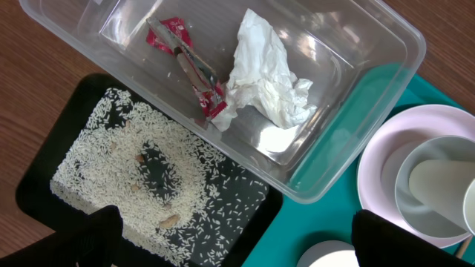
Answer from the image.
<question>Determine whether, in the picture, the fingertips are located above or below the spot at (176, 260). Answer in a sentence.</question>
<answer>In the picture, the fingertips are above the spot at (176, 260).</answer>
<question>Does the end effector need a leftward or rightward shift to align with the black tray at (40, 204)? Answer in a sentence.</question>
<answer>Aligning the TCP with the black tray at (40, 204) requires a shift to the left.</answer>
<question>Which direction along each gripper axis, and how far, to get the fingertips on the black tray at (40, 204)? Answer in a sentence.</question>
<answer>Using the gripper's own axes, the move from the fingertips to the black tray at (40, 204) is 25.9 cm left, 14.8 cm down and 16.8 cm forward.</answer>
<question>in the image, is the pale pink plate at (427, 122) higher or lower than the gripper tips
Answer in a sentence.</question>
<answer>The pale pink plate at (427, 122) is higher in the image.</answer>
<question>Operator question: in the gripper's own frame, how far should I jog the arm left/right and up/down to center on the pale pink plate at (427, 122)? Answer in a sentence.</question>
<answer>The alignment correction needed for the pale pink plate at (427, 122) in the end effector's frame is 24.6 cm right and 5.0 cm down.</answer>
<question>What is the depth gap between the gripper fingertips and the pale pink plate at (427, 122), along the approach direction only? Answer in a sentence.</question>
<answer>Along the gripper's pointing direction, the pale pink plate at (427, 122) lies ahead of the fingertips by 21.5 cm.</answer>
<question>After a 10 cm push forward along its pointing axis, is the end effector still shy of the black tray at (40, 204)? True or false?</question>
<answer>True</answer>
